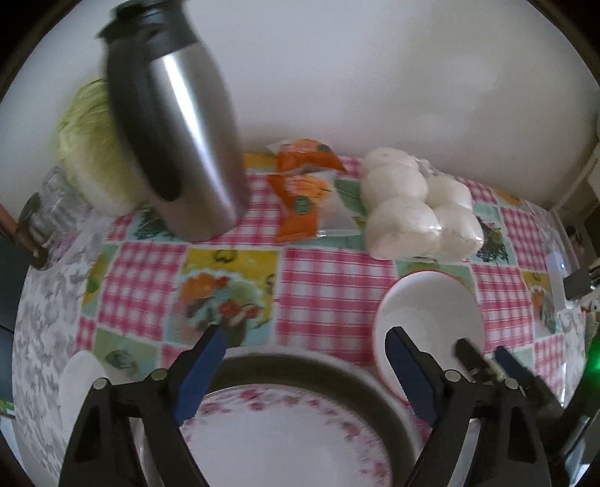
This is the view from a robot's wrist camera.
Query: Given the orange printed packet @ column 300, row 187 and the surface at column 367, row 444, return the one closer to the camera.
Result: surface at column 367, row 444
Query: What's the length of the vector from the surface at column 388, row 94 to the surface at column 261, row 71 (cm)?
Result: 18.5
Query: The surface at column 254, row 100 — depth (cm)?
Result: 27.6
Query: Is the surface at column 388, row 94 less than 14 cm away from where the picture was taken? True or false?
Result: False.
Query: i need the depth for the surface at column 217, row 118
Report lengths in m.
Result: 0.164
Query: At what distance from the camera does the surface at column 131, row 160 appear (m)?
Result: 0.160
